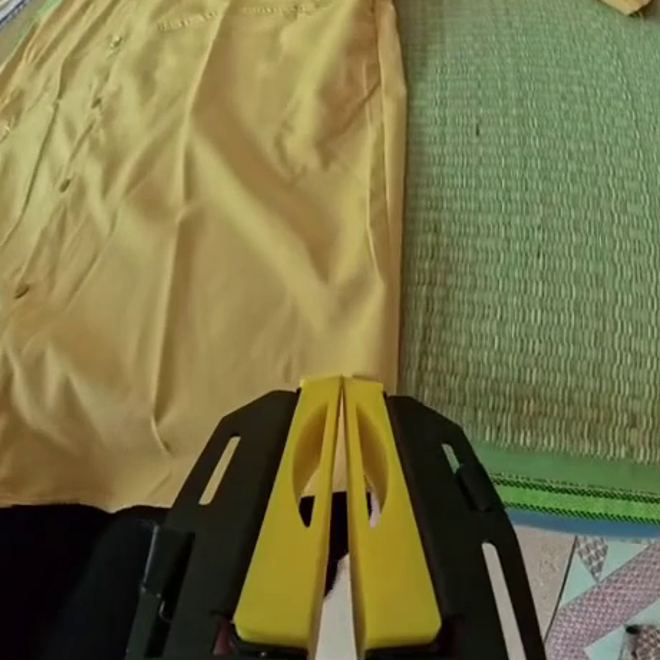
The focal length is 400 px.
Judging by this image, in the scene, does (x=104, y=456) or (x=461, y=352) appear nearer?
(x=461, y=352)

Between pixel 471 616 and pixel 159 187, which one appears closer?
pixel 471 616

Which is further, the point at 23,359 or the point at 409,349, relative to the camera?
the point at 23,359

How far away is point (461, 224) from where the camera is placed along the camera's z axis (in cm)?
24.5

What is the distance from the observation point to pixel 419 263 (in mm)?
249

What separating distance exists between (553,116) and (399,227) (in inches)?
5.53

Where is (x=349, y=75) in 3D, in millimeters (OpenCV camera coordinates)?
(14, -198, 284)

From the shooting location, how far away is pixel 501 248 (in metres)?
0.23

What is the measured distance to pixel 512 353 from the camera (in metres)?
0.22

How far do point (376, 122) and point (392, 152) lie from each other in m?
0.03

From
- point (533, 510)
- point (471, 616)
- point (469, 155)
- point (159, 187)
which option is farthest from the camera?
point (159, 187)

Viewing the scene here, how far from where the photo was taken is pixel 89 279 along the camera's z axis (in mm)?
342

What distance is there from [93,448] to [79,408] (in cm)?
3.8

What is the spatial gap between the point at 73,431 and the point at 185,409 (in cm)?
13.1

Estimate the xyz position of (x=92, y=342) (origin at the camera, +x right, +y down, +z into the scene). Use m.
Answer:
(-0.209, 0.005, 0.321)

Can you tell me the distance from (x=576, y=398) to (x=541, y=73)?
0.768 ft

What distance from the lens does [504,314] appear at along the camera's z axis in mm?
225

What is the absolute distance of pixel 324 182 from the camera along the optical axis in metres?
0.27

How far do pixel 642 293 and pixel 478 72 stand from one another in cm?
19.5

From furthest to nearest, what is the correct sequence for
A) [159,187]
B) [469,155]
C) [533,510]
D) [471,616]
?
1. [159,187]
2. [469,155]
3. [533,510]
4. [471,616]

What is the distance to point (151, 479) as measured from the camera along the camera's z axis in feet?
0.96

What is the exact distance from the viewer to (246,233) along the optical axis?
28.7 centimetres

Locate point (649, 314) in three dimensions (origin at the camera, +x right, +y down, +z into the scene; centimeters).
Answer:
(18.8, -1.5, 19.6)
